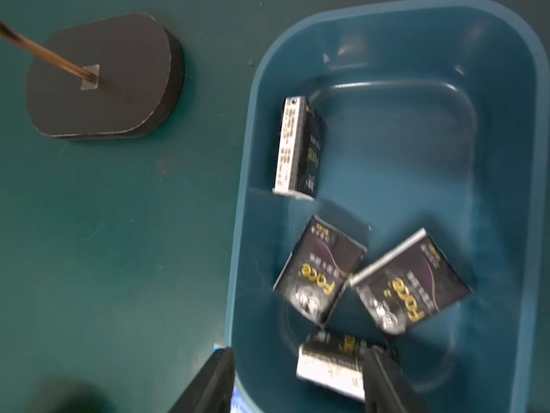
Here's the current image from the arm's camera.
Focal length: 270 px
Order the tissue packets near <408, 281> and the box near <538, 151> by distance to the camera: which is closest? box
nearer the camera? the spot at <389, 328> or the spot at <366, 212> spot at <389, 328>
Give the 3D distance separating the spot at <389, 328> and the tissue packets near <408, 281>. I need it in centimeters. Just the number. 3.3
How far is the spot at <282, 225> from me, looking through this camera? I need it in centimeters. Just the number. 22.9
